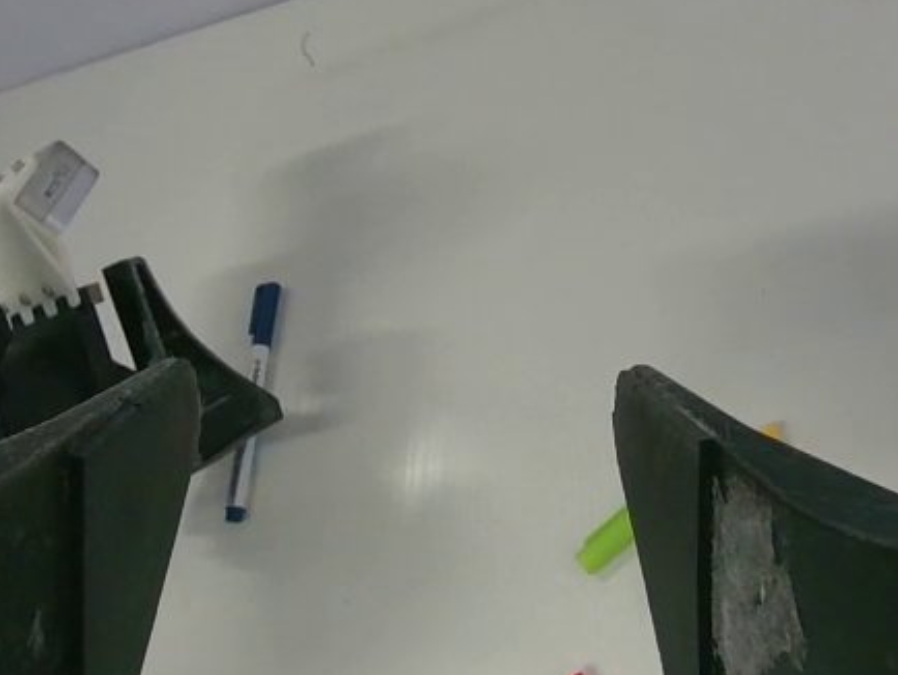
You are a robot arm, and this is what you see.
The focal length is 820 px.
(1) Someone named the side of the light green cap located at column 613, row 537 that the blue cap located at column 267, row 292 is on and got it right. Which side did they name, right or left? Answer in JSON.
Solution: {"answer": "left"}
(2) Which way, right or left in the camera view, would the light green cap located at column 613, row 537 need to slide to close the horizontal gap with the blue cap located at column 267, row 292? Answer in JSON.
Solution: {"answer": "left"}
